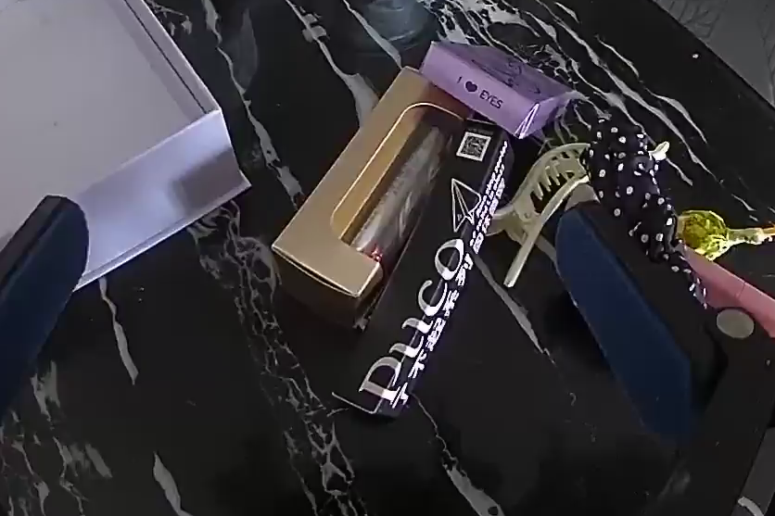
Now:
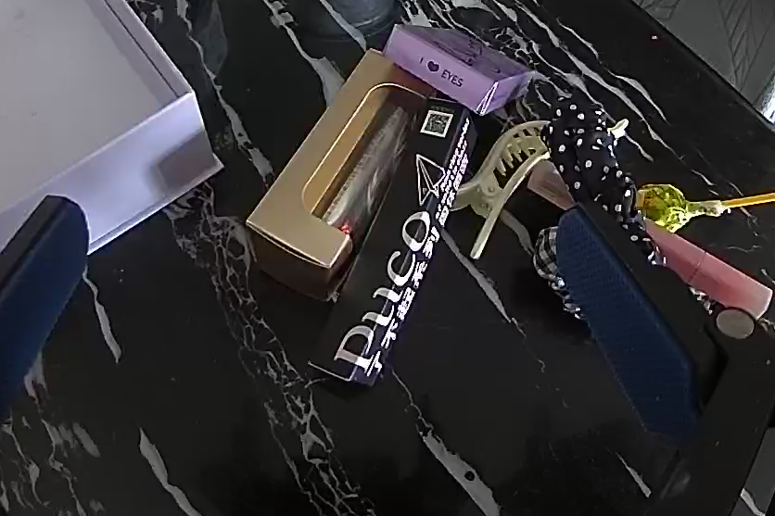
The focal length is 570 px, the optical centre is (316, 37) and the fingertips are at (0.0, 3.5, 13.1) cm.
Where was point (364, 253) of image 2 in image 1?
[394, 281]
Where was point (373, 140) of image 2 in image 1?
[406, 162]
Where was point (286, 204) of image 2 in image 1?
[315, 228]
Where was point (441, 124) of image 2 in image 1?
[478, 147]
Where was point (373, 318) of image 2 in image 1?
[401, 349]
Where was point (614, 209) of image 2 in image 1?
[655, 239]
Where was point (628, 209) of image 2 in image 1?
[670, 238]
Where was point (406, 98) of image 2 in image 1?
[442, 119]
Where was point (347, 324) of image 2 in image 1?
[373, 355]
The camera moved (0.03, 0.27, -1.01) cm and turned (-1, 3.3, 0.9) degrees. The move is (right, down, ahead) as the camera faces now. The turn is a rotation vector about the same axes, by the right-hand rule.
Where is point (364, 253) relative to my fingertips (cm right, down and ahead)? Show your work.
Same point in image 1: (394, 281)
Lens distortion: too large to triangulate
Estimated depth ≈ 20.1 cm
Right of the camera ≈ 1.8 cm
Down from the camera ≈ 8.1 cm
Offset = (right, down, depth) − fingertips = (1.8, 8.1, 20.1) − (0.0, 3.5, 13.1) = (1.8, 4.6, 7.0) cm
Between the fingers? no
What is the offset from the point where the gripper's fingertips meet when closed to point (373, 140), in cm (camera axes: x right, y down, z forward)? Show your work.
Same point in image 1: (406, 162)
Lens distortion: too large to triangulate
Estimated depth ≈ 23.1 cm
Right of the camera = (x − centre x) × depth / focal length = (373 − 316) × 23.1 / 570 = 2.3 cm
Down from the camera = (y − centre y) × depth / focal length = (140 − 37) × 23.1 / 570 = 4.2 cm
Offset = (right, down, depth) − fingertips = (2.3, 4.2, 23.1) − (0.0, 3.5, 13.1) = (2.3, 0.7, 10.0) cm
Between the fingers? no
